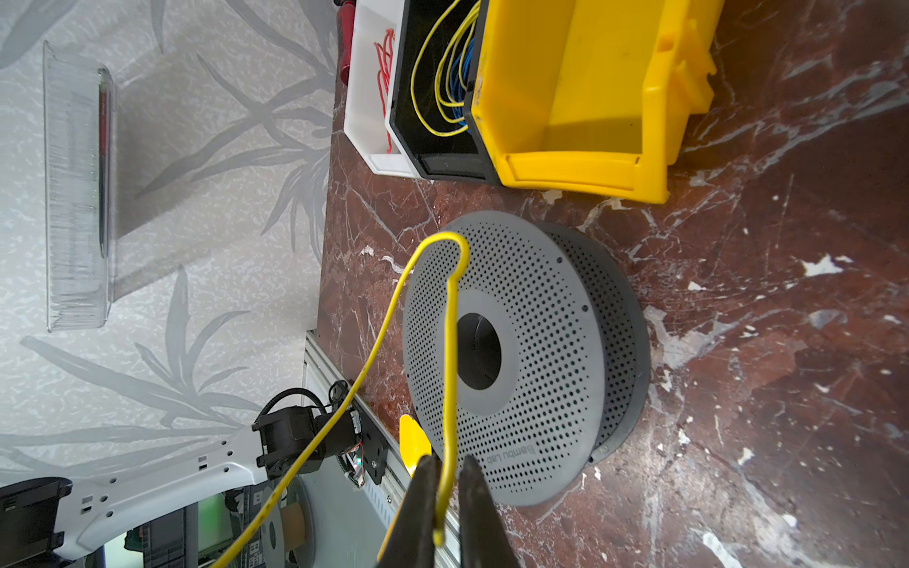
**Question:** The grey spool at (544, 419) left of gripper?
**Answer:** nope

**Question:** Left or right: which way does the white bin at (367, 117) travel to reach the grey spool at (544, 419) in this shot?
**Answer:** right

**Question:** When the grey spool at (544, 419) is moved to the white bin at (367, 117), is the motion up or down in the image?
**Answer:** up

